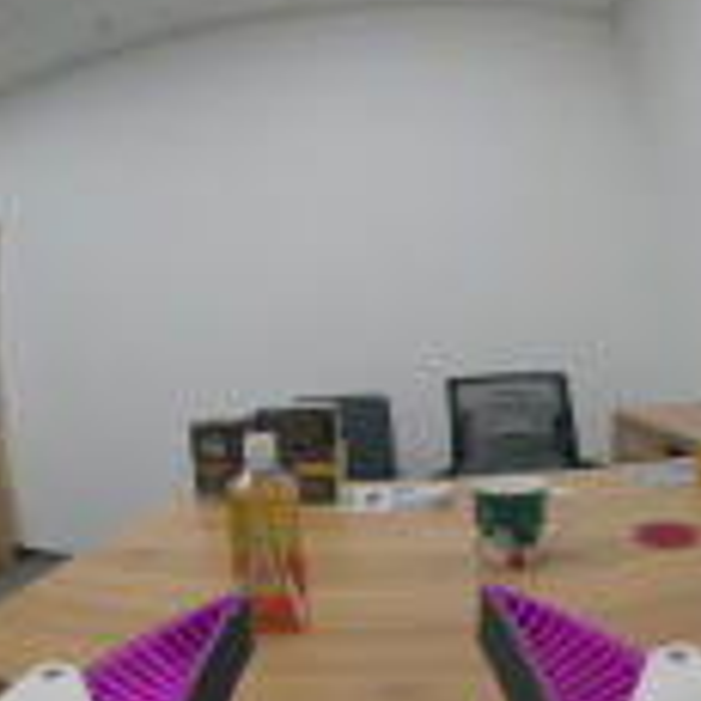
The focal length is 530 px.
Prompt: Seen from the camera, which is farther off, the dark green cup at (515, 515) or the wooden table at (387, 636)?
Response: the dark green cup

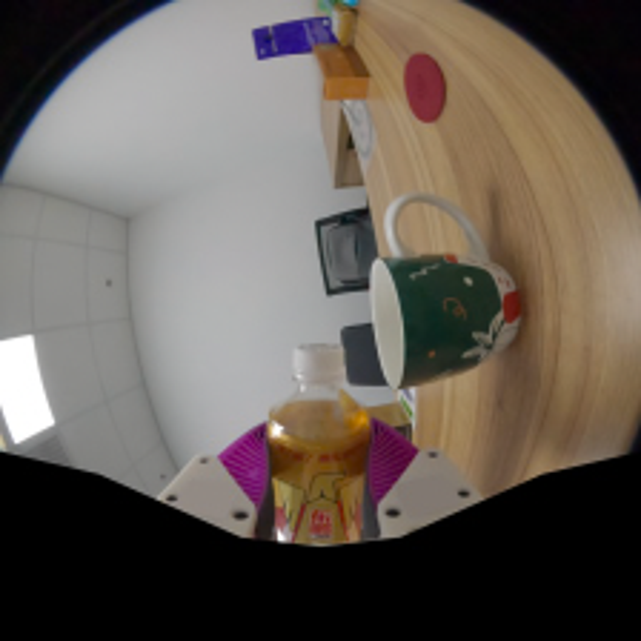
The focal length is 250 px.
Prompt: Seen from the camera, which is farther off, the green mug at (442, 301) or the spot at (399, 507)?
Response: the green mug at (442, 301)

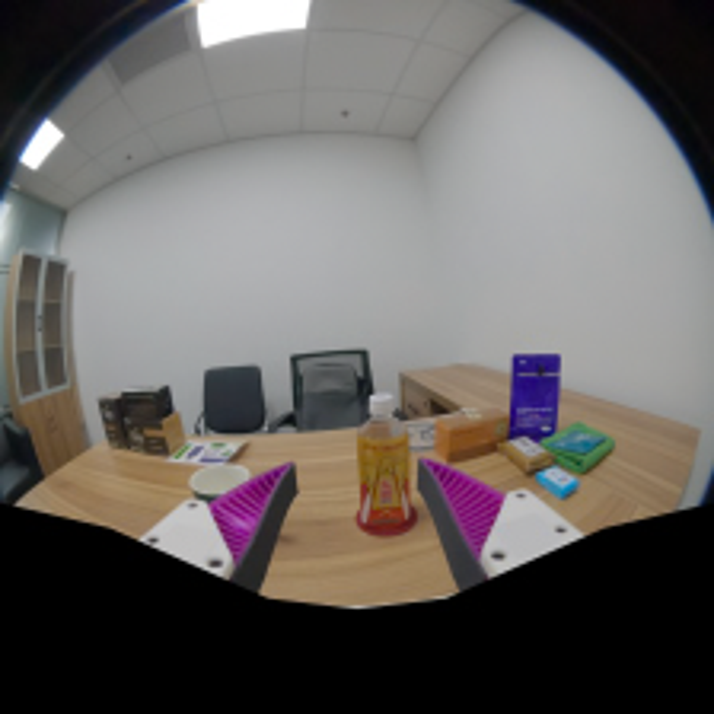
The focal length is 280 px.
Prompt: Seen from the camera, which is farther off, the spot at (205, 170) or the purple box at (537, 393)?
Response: the spot at (205, 170)

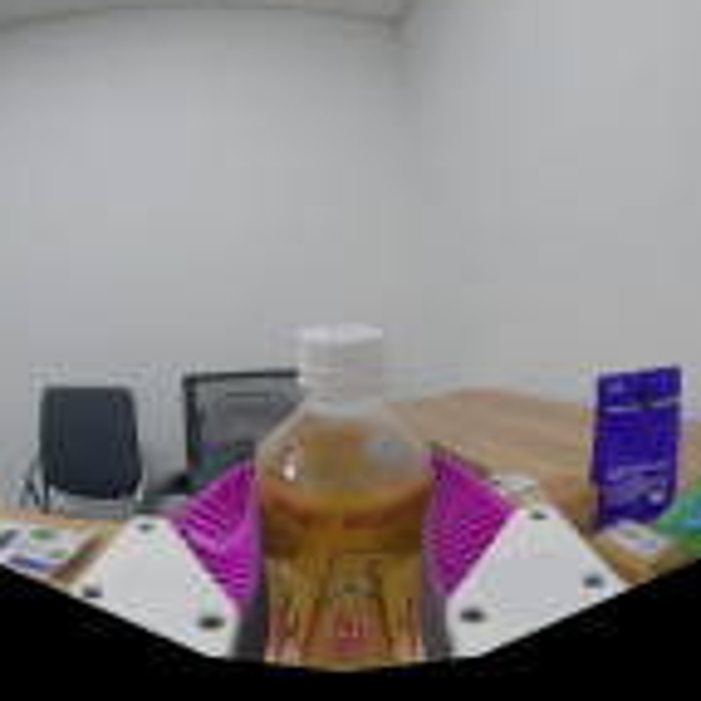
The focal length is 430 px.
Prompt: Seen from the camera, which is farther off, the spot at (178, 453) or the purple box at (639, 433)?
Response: the spot at (178, 453)

